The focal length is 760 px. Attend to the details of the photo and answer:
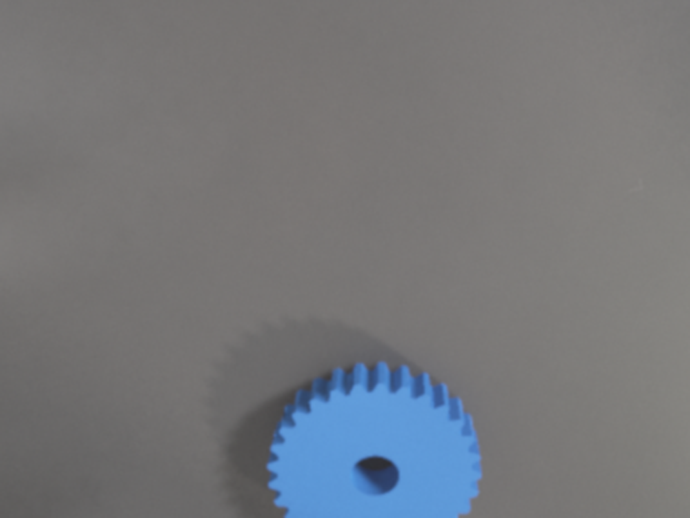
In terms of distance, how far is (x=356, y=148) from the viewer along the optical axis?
17.2cm

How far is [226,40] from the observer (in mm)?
165

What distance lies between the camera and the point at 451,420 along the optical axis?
0.604ft

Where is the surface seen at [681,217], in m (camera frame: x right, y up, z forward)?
(0.080, 0.010, 0.172)

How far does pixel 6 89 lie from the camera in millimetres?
172

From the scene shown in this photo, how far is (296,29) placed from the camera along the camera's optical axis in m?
0.163

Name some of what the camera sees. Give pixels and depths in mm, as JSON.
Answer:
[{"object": "gear", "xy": [374, 428], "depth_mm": 186}]

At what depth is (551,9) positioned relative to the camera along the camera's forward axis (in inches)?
6.23

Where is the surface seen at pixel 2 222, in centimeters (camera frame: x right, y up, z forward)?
(-7.8, 0.8, 18.3)

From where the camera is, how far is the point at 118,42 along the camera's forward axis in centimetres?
16.7

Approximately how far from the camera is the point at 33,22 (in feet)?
0.547
